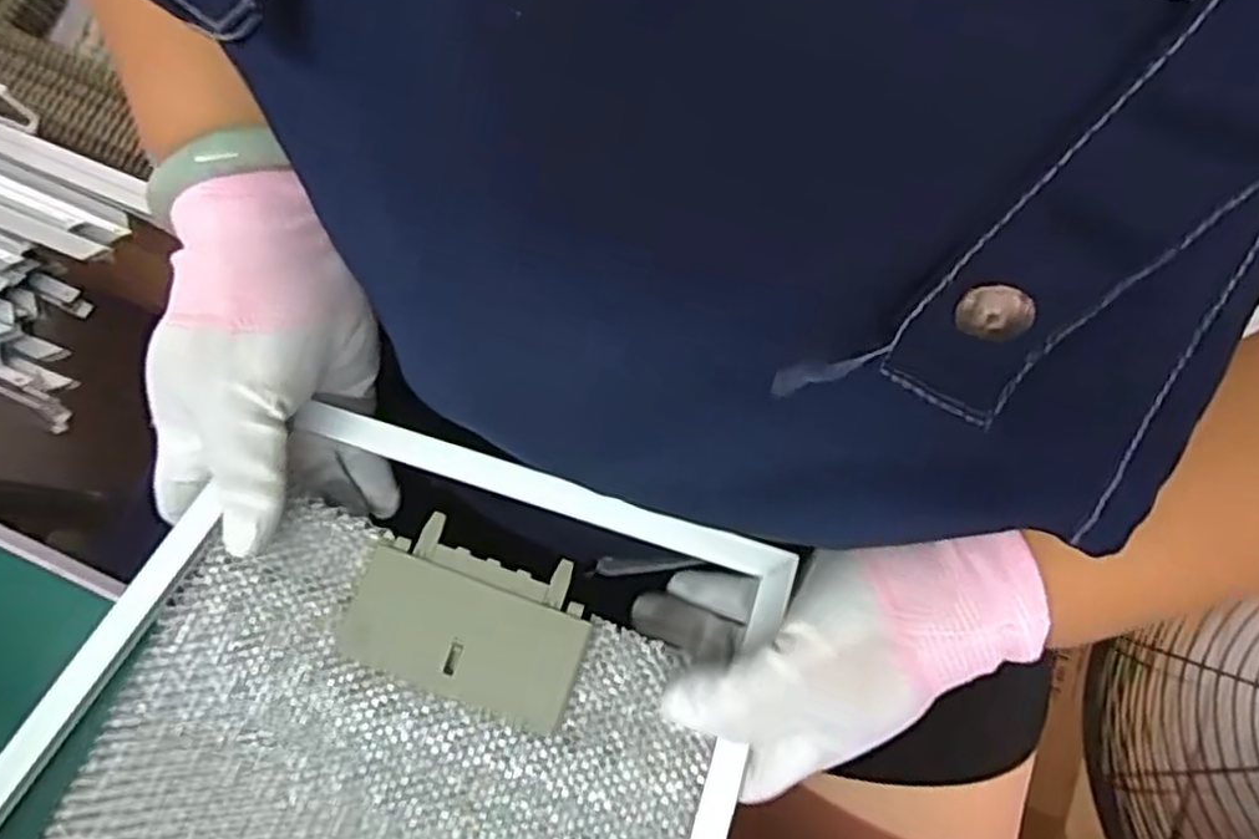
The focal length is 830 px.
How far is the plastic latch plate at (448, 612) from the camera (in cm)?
30.4
